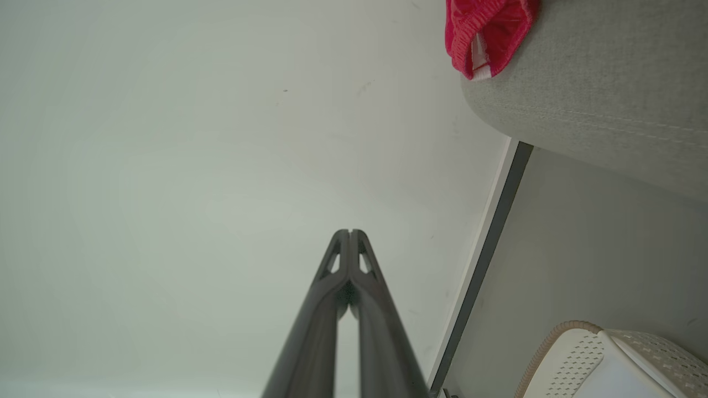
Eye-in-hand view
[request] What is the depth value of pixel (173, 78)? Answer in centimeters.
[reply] Depth: 54.3 centimeters.
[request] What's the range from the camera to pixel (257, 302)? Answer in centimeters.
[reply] Its depth is about 79.7 centimeters.
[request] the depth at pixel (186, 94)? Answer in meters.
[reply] It's 0.558 meters away.
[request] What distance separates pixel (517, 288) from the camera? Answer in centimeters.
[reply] 69.1 centimeters or so.
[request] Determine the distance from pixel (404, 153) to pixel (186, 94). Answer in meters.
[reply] 0.490 meters or so.
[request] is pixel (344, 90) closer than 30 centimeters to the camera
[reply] No.
